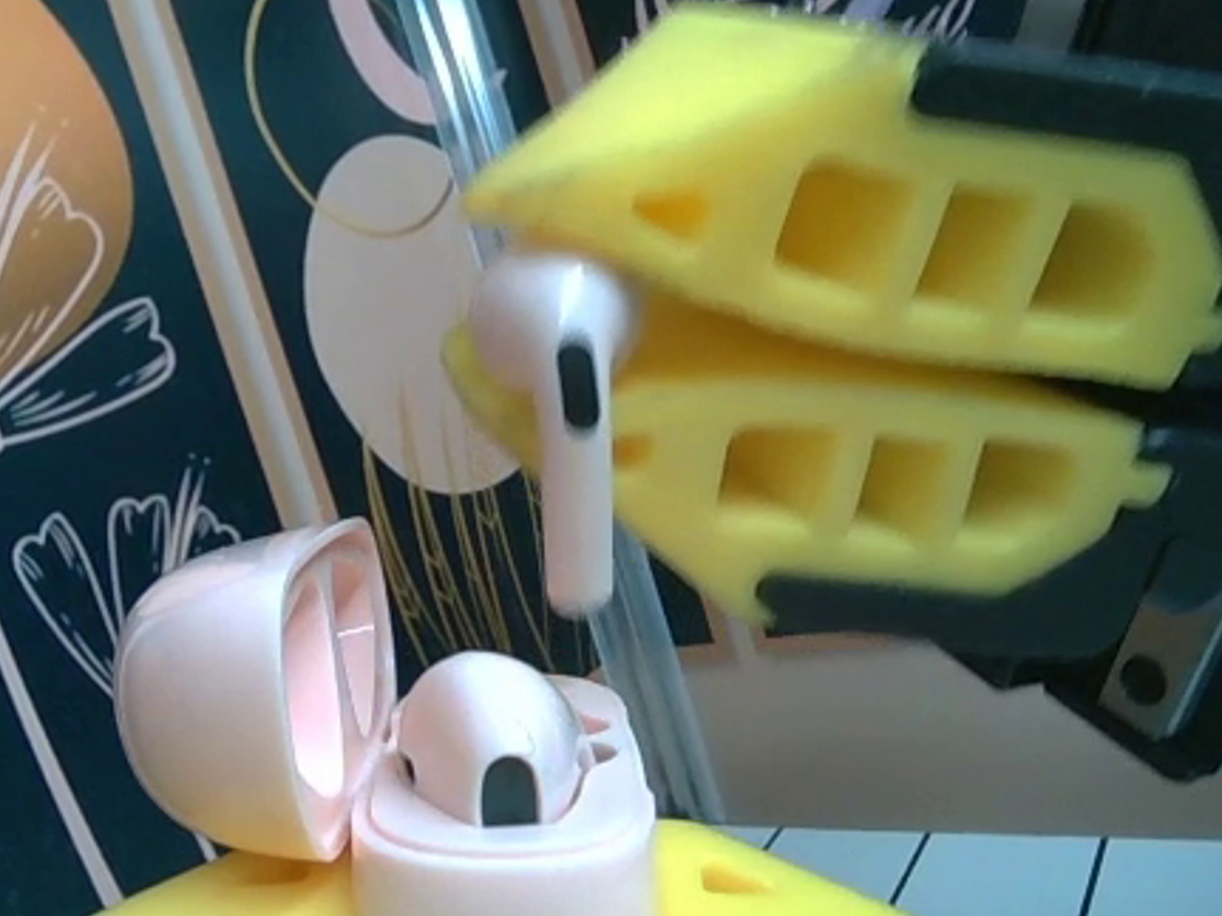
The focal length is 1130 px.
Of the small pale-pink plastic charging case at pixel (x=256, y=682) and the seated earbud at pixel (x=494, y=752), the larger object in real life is the small pale-pink plastic charging case.
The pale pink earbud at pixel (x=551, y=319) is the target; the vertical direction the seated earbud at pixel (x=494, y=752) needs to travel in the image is up.
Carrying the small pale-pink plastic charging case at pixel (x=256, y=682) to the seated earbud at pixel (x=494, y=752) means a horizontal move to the right in the frame.
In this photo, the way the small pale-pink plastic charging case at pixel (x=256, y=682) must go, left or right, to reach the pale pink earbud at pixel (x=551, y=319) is right.
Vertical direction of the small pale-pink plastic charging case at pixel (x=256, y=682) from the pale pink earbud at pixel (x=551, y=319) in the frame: down
